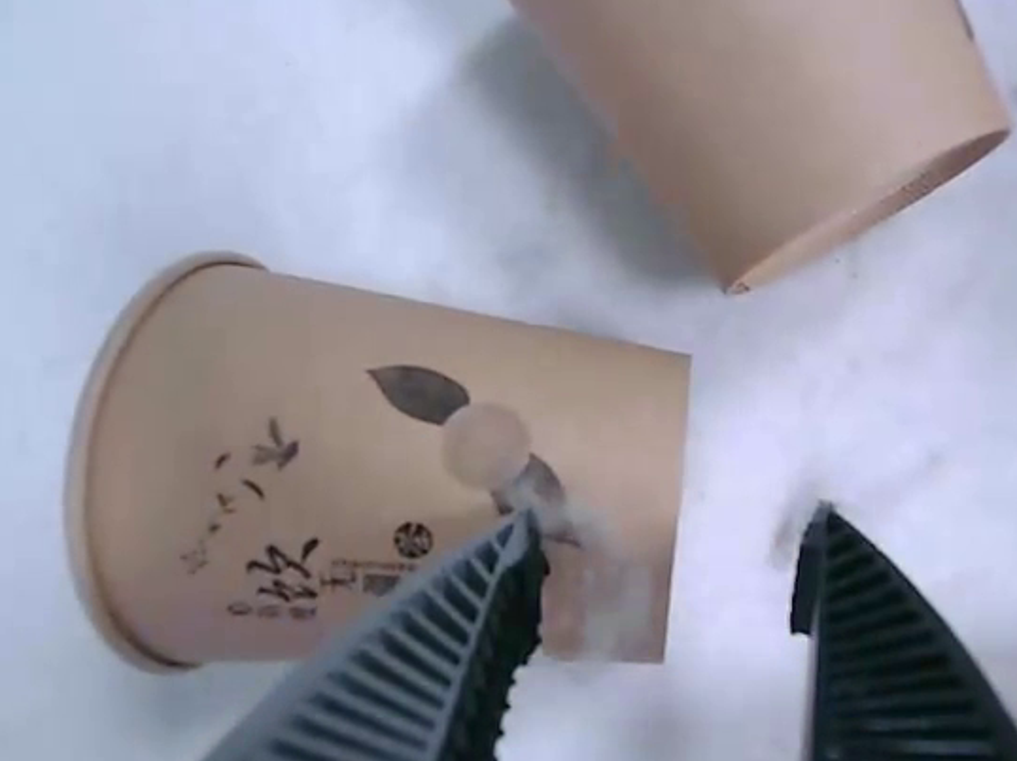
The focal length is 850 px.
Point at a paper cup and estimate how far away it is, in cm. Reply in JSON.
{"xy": [288, 442], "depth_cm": 13.0}
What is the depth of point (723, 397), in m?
0.168
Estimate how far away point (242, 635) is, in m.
0.136
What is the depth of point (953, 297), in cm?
16.0
